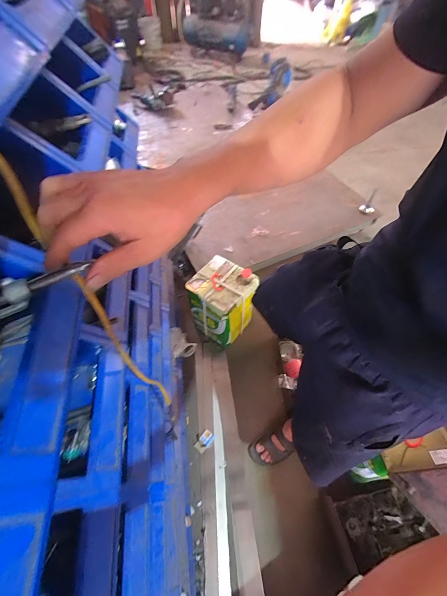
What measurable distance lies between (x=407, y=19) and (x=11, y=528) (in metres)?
0.54

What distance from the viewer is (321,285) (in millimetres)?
598

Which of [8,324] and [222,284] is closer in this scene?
[8,324]

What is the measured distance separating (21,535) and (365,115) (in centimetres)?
48.9

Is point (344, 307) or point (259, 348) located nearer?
point (344, 307)

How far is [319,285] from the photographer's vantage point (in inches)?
23.83

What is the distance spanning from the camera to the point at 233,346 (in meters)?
1.38

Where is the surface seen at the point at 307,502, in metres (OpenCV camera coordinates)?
(0.304, 0.738, 0.987)

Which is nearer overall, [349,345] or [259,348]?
[349,345]

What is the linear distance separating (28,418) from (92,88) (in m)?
0.72

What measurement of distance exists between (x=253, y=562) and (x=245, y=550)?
0.04 meters

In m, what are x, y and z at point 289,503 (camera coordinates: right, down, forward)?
(0.245, 0.759, 1.008)

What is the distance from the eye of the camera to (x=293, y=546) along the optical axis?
0.93m

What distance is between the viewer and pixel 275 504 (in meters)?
1.03

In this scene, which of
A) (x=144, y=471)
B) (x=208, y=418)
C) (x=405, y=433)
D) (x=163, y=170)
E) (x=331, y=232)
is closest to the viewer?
(x=163, y=170)

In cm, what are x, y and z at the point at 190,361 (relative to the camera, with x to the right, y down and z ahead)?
(-16.8, 32.3, 138.0)

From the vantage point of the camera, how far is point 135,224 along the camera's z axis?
0.23 metres

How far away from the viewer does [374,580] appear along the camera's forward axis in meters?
0.21

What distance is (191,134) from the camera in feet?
7.94

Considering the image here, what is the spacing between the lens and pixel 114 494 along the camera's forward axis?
0.35 m

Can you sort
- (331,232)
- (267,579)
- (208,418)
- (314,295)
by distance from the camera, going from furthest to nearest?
(331,232) → (208,418) → (267,579) → (314,295)

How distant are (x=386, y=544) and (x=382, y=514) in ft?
0.28

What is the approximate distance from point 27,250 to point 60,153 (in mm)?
212
